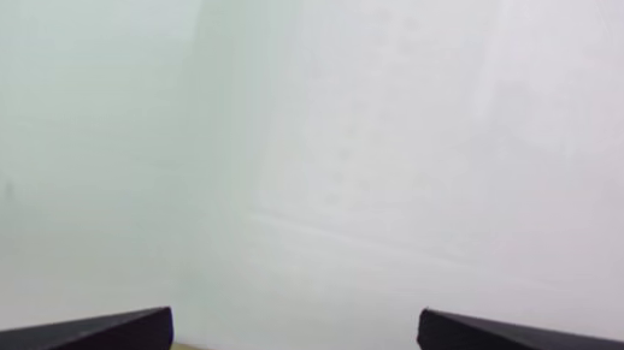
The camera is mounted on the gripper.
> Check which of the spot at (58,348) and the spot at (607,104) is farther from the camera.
The spot at (607,104) is further.
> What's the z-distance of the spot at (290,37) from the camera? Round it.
Estimated at 0.50 m.
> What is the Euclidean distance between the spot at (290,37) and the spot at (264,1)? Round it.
My estimate is 0.06 m.
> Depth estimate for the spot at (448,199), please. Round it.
The spot at (448,199) sits about 0.56 m away.
